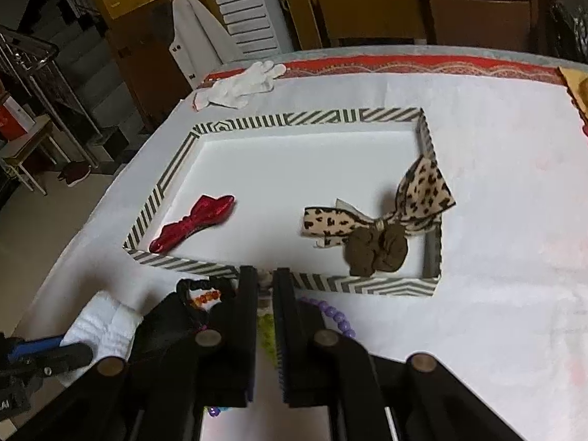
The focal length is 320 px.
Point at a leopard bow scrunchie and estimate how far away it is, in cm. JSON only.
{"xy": [381, 224], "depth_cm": 26.0}
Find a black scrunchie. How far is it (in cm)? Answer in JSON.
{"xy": [205, 288], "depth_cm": 31.1}
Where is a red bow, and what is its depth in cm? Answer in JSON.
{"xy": [193, 224], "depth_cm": 35.3}
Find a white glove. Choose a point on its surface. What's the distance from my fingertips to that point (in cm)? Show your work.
Where the fingertips would meet: pixel (262, 281), depth ≈ 12.9 cm
White glove: pixel (240, 84), depth ≈ 58.7 cm
Forward = object depth − fingertip depth = 58.7 − 12.9 = 45.8 cm
Right of the fingertips ≈ -3.7 cm
Down from the fingertips ≈ -25.1 cm
Distance = √(forward² + right² + down²) = √(45.8² + (-3.7)² + (-25.1)²) = 52.4 cm
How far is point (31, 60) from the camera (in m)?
1.611
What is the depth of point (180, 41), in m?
1.013
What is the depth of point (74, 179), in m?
2.220
